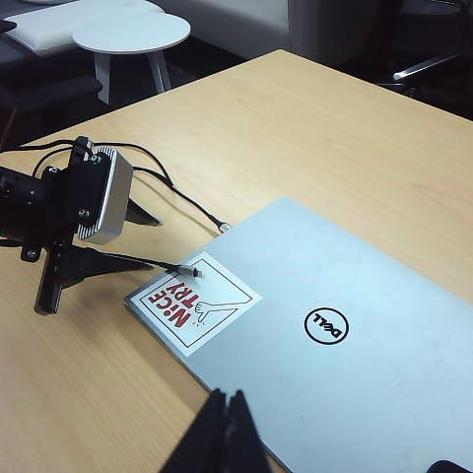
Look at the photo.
- What's the straight-line gap from fingertip to the Dell logo? Roughly is fine.
- 0.32 meters.
- State the distance between the gripper fingertips and the silver laptop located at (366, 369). Roughly is fine.
- 0.30 meters.
